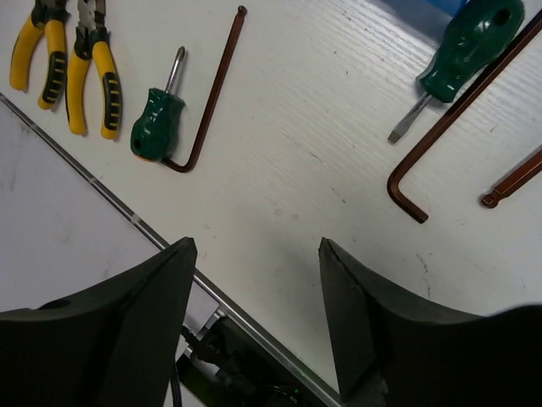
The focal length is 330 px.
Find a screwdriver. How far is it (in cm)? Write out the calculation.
Pixel: (153, 140)
Edge pixels: (147, 99), (183, 107)
Size in pixels = √((183 - 147)² + (107 - 99)²) = 37 px
True size ≈ 2.9 cm
Distance = focal length × true size / size in pixels = 330 × 2.9 / 37 = 25.9 cm
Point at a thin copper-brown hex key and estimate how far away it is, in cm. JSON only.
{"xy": [411, 161], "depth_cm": 22.8}
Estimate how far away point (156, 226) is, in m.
0.328
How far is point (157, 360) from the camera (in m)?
0.098
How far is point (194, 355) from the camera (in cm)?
34.7
